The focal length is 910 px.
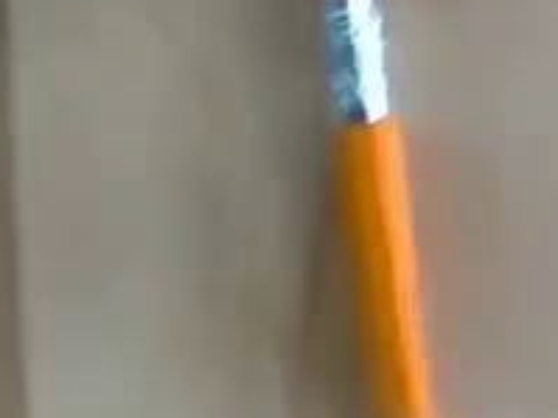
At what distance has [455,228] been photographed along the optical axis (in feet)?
0.365

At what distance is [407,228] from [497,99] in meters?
0.018

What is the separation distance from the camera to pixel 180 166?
0.111 meters

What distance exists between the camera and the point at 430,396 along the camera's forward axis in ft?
0.381

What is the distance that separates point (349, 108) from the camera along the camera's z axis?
10.6 centimetres

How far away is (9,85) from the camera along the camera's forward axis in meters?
0.110

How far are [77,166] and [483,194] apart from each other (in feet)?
0.159

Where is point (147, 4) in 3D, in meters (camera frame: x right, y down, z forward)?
(-0.014, -0.022, 0.107)

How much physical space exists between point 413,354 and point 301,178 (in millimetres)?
26

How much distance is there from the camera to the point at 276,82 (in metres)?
0.108

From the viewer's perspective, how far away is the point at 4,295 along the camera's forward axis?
116mm

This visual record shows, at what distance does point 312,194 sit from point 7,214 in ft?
0.121

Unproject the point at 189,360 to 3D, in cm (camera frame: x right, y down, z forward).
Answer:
(-1.1, 1.9, 11.7)

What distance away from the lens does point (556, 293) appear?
0.368 feet

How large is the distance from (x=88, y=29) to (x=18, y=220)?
0.024 m

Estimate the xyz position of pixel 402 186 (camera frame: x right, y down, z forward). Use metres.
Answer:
(0.015, -0.002, 0.109)

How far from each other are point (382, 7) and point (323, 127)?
0.59 inches

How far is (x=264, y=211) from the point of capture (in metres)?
0.112
